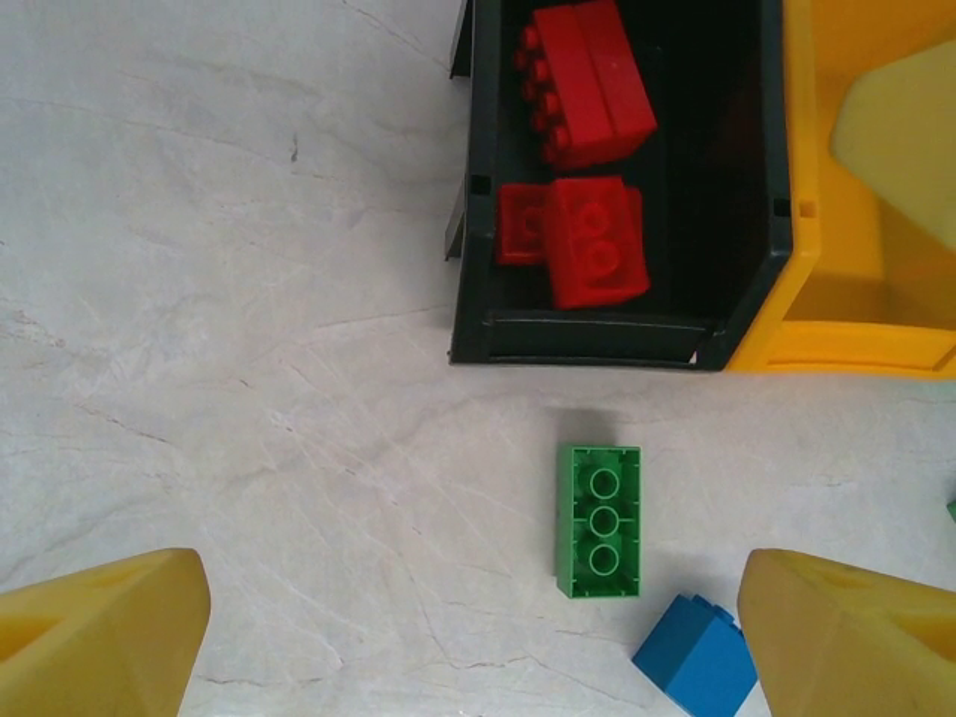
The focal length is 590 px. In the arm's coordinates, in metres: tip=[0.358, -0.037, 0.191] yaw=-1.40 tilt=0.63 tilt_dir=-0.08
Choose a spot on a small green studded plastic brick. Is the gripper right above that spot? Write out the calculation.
Small green studded plastic brick: at (599, 477)
Where the gripper would land: (404, 498)
Error right in the image ≈ 0.085 m
Error up in the image ≈ 0.009 m
Image right, in the arm's axes = (cos(yaw), sin(yaw)) = (cos(-1.40), sin(-1.40)) = (0.170, -0.985)
Image up, in the arm's axes = (-sin(yaw), cos(yaw)) = (0.985, 0.170)
Move = error right · image right + error up · image up = 0.085 · (0.170, -0.985) + 0.009 · (0.985, 0.170) = (0.023, -0.082) m
Goal = tip + move = (0.358, -0.037) + (0.023, -0.082) = (0.381, -0.119) m
Distance to move = √(0.023² + (-0.082)²) = 0.085 m
Lined up (within 0.02 m)? 0.085 ≥ 0.02, so no
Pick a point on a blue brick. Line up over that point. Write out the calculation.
Blue brick: at (695, 656)
Where the gripper would land: (404, 498)
Error right in the image ≈ 0.118 m
Error up in the image ≈ -0.065 m
Image right, in the arm's axes = (cos(yaw), sin(yaw)) = (cos(-1.40), sin(-1.40)) = (0.170, -0.985)
Image up, in the arm's axes = (-sin(yaw), cos(yaw)) = (0.985, 0.170)
Move = error right · image right + error up · image up = 0.118 · (0.170, -0.985) + (-0.065) · (0.985, 0.170) = (-0.044, -0.127) m
Goal = tip + move = (0.358, -0.037) + (-0.044, -0.127) = (0.314, -0.164) m
Distance to move = √((-0.044)² + (-0.127)²) = 0.134 m
Lined up to begin with (within 0.02 m)? 0.134 ≥ 0.02, so no
